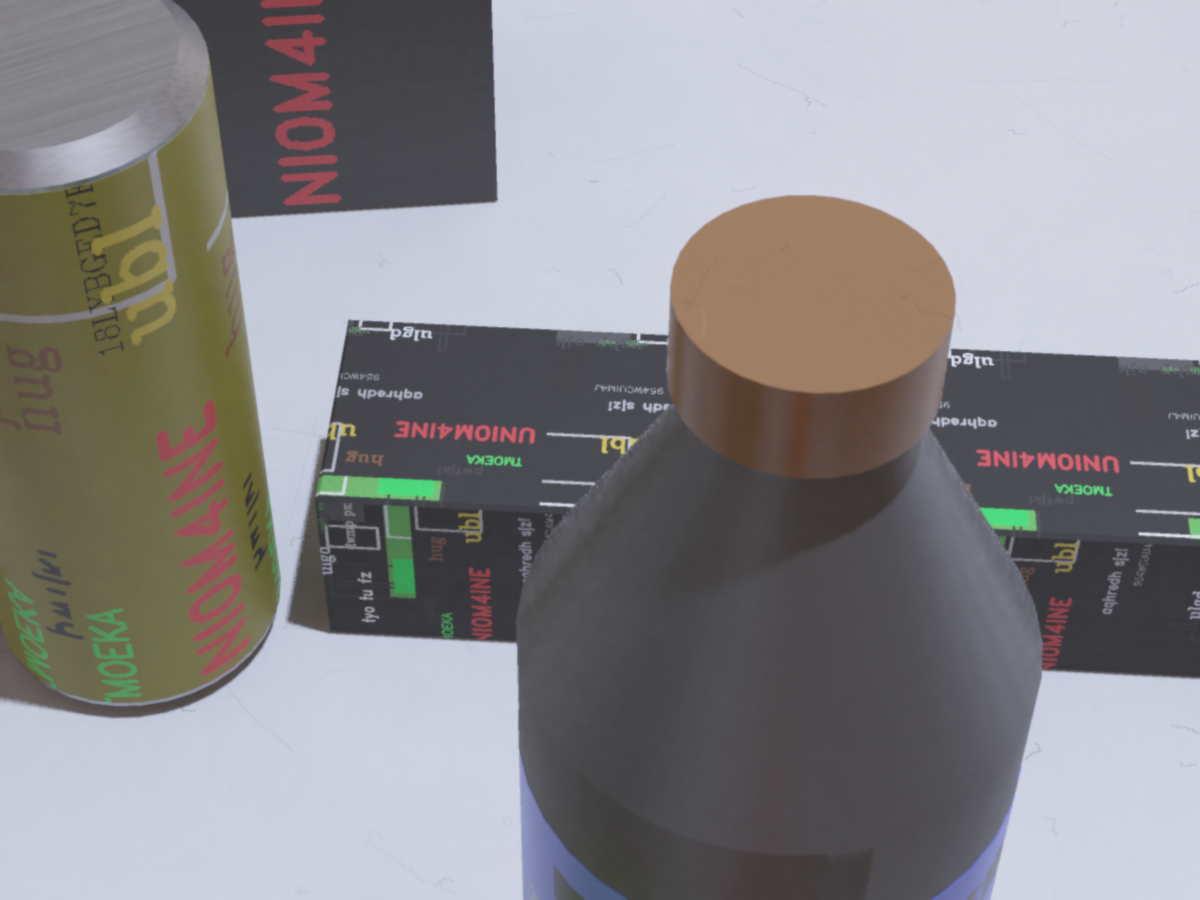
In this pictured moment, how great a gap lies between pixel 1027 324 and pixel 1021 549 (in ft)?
0.330

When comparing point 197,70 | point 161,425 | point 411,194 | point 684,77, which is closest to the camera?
point 197,70

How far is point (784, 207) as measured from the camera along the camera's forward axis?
26.5 centimetres

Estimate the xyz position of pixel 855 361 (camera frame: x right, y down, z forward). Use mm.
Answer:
(26, -9, 249)

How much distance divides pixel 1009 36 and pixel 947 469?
0.334m

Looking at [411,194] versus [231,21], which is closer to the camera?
[231,21]

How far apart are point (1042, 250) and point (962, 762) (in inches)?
10.90

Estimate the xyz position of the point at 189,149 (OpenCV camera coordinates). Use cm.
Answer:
(-6.2, -4.6, 37.0)

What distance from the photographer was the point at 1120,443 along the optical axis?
1.467 feet

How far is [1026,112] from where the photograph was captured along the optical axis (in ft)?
1.875

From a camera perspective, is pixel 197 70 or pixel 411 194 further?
pixel 411 194

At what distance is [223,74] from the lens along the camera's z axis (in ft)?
1.687

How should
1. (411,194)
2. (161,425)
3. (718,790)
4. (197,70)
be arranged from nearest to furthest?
(718,790), (197,70), (161,425), (411,194)

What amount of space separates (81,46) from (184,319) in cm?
4.6

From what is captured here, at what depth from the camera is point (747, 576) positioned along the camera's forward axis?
0.873 ft

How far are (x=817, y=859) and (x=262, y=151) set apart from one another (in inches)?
11.53

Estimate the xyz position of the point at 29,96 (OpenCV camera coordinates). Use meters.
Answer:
(-0.085, -0.053, 0.364)

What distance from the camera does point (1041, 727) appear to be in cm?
45.2

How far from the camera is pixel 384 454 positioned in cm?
44.4

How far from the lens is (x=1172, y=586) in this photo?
17.34 inches

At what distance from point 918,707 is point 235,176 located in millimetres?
298

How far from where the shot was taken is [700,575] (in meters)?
0.269

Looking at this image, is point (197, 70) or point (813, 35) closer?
point (197, 70)
